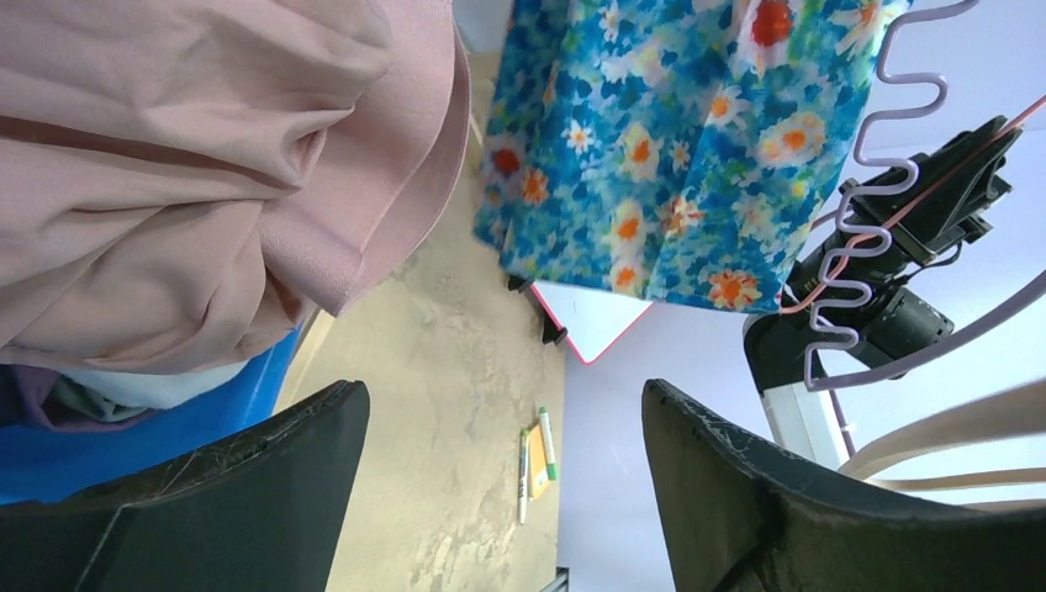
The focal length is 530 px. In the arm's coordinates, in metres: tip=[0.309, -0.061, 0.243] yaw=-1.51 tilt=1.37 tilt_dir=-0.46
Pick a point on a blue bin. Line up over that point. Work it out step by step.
Blue bin: at (52, 463)
Going straight down, the gripper lands at: (224, 391)
Error right in the image ≈ -0.026 m
Error up in the image ≈ -0.023 m
Image right, in the arm's axes = (cos(yaw), sin(yaw)) = (cos(-1.51), sin(-1.51)) = (0.061, -0.998)
Image up, in the arm's axes = (-sin(yaw), cos(yaw)) = (0.998, 0.061)
Move = error right × image right + error up × image up = -0.026 × (0.061, -0.998) + (-0.023) × (0.998, 0.061) = (-0.025, 0.025) m
Goal = tip + move = (0.309, -0.061) + (-0.025, 0.025) = (0.284, -0.036) m
Length of the move = √((-0.025)² + 0.025²) = 0.035 m
Already lined up (within 0.02 m)? 0.035 ≥ 0.02, so no
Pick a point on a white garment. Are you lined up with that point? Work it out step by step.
White garment: at (158, 391)
Going straight down, the gripper lands at: (224, 391)
Error right in the image ≈ -0.023 m
Error up in the image ≈ -0.001 m
Image right, in the arm's axes = (cos(yaw), sin(yaw)) = (cos(-1.51), sin(-1.51)) = (0.061, -0.998)
Image up, in the arm's axes = (-sin(yaw), cos(yaw)) = (0.998, 0.061)
Move = error right × image right + error up × image up = -0.023 × (0.061, -0.998) + (-0.001) × (0.998, 0.061) = (-0.002, 0.023) m
Goal = tip + move = (0.309, -0.061) + (-0.002, 0.023) = (0.307, -0.038) m
Length of the move = √((-0.002)² + 0.023²) = 0.023 m
Lined up (within 0.02 m)? 0.023 ≥ 0.02, so no
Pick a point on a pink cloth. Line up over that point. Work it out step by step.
Pink cloth: at (233, 132)
Going straight down, the gripper lands at: (224, 391)
Error right in the image ≈ -0.061 m
Error up in the image ≈ 0.056 m
Image right, in the arm's axes = (cos(yaw), sin(yaw)) = (cos(-1.51), sin(-1.51)) = (0.061, -0.998)
Image up, in the arm's axes = (-sin(yaw), cos(yaw)) = (0.998, 0.061)
Move = error right × image right + error up × image up = -0.061 × (0.061, -0.998) + 0.056 × (0.998, 0.061) = (0.052, 0.064) m
Goal = tip + move = (0.309, -0.061) + (0.052, 0.064) = (0.361, 0.003) m
Length of the move = √(0.052² + 0.064²) = 0.082 m
Already lined up (within 0.02 m)? 0.082 ≥ 0.02, so no
